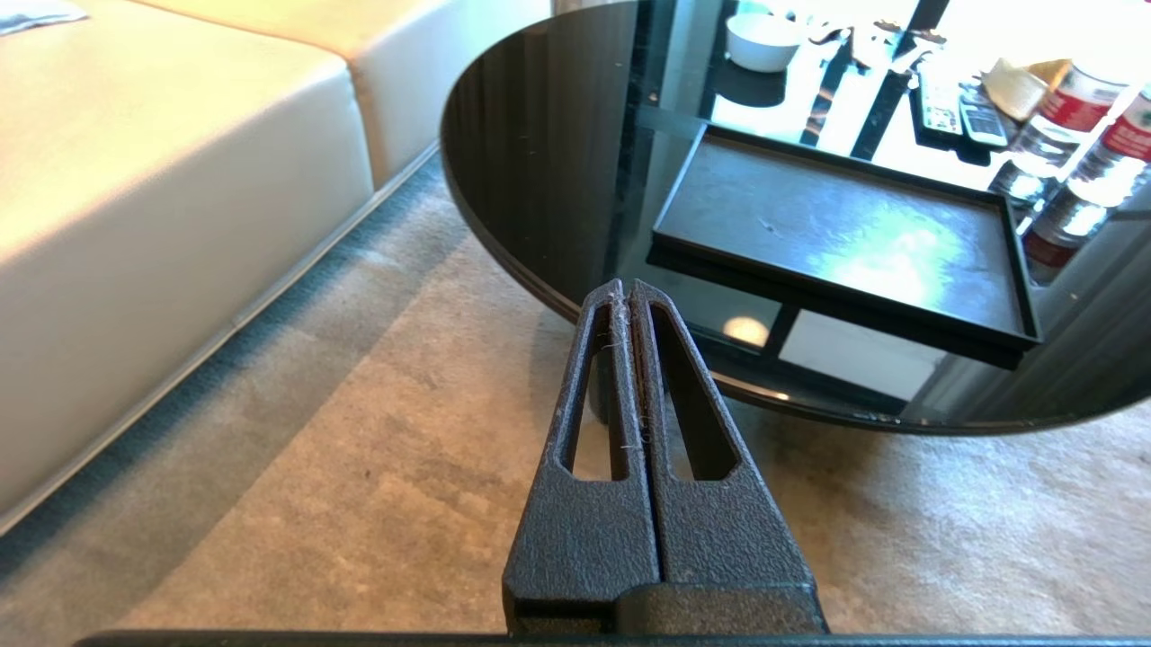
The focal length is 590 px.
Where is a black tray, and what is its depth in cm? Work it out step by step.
Position in the image: (861, 241)
Opposite edges: (674, 185), (1028, 289)
Span in pixels = √((1028 − 674)² + (289 − 185)²) = 369 px
Physical span ≈ 36.0 cm
Distance = focal length × physical span / span in pixels = 590 × 36.0 / 369 = 57.6 cm
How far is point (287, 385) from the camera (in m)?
0.982
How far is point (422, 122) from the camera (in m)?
1.182
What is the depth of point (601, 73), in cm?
84.3
